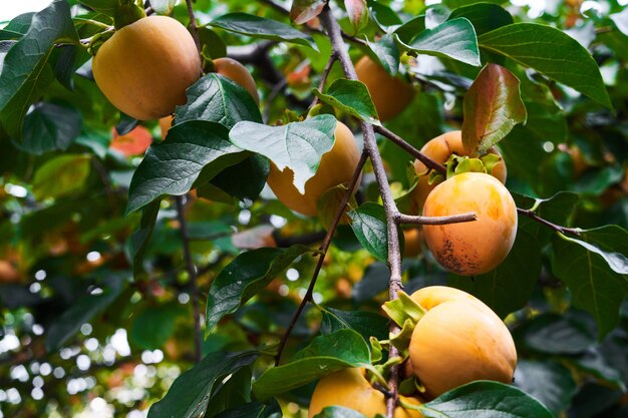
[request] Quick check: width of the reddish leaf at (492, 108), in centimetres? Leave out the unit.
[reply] 4.2
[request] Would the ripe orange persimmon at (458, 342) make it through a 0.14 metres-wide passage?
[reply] Yes
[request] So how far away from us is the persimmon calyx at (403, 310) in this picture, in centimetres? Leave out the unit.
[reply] 55.8
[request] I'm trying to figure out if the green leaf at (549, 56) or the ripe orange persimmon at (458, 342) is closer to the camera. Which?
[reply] ripe orange persimmon
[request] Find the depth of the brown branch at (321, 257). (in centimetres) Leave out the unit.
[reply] 63.7
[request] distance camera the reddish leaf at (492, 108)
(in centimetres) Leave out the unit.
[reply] 67.7
